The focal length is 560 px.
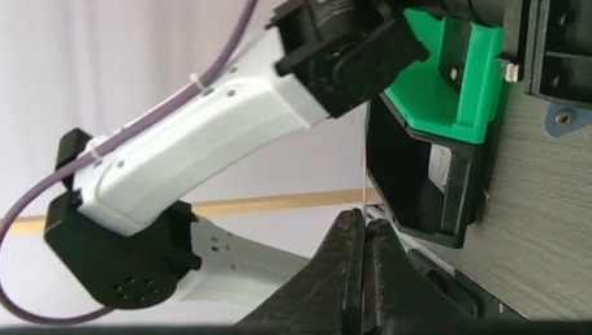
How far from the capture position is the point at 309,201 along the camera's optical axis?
2.496 ft

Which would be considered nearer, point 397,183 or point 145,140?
point 145,140

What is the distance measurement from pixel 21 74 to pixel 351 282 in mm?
864

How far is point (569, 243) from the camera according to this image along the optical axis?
418mm

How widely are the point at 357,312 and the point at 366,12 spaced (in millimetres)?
279

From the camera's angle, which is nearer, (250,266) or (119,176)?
(119,176)

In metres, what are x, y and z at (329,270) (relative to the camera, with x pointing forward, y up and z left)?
(0.099, -0.018, -0.006)

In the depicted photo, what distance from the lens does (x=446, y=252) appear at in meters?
0.656

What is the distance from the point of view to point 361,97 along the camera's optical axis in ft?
1.179

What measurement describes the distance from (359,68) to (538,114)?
0.192 metres

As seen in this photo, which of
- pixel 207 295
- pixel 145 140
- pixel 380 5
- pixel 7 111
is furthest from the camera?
pixel 7 111

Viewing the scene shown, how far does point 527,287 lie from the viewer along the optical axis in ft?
1.589

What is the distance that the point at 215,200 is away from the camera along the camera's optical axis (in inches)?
35.98

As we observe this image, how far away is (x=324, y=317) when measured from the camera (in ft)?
0.258

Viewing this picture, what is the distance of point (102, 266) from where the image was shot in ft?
1.393

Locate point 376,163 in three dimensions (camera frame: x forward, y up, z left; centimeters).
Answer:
(67.6, 0.5, -9.9)

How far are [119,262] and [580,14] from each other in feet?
1.127

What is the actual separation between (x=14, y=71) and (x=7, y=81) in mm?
18

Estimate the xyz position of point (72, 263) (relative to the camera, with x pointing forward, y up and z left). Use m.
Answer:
(0.418, -0.067, 0.153)

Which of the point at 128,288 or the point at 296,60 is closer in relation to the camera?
the point at 296,60

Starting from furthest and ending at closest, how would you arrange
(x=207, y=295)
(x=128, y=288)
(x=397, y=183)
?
(x=397, y=183), (x=207, y=295), (x=128, y=288)

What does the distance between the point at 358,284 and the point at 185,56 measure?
0.823m

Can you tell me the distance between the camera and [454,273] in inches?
25.12
